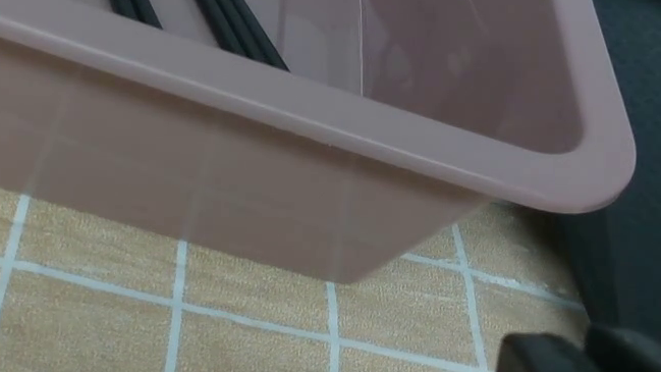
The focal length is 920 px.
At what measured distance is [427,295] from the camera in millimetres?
301

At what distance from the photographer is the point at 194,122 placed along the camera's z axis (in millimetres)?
210

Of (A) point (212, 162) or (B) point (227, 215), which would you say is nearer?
(A) point (212, 162)

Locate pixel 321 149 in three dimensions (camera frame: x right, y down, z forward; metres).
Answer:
(-0.002, -0.008, 0.214)

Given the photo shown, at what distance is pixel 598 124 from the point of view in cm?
23.3

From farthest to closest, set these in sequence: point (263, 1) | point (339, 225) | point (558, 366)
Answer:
point (263, 1), point (339, 225), point (558, 366)

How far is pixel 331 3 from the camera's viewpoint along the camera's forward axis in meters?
0.39

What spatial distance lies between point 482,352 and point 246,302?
7.8 cm

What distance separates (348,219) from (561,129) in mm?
57

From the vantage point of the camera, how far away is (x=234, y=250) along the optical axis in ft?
0.89

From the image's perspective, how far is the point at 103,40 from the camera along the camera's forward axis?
0.588 feet

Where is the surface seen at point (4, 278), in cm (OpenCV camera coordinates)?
(-8.7, 2.5, 23.8)

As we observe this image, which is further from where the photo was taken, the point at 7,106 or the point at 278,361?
the point at 278,361

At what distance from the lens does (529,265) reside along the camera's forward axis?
330 millimetres

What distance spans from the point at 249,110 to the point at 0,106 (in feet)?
0.23

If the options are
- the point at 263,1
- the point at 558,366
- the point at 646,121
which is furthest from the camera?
the point at 646,121

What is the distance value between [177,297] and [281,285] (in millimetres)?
34

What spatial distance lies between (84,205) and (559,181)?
0.13m

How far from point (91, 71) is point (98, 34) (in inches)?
0.75

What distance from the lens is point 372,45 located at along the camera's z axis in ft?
1.22

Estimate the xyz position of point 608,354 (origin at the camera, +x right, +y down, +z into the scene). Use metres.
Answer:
(0.032, 0.020, 0.113)

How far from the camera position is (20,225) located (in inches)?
9.84
